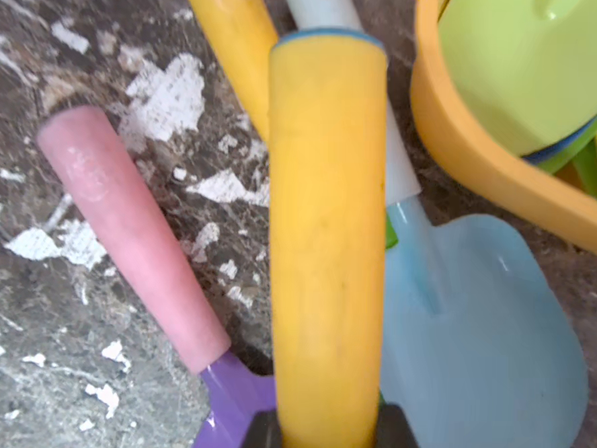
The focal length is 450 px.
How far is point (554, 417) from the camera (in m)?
0.163
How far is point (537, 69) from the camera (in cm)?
17.1
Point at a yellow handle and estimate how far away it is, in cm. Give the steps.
Position in the image: (327, 68)
Endpoints: (272, 307), (382, 308)
Size in the image = sqrt((382 - 272)^2 + (308 - 307)^2) = 110 px
Physical size ≈ 2.1 cm
Depth = focal length * physical size / size in the image = 450 * 2.1 / 110 = 8.6 cm
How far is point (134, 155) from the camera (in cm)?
19.0
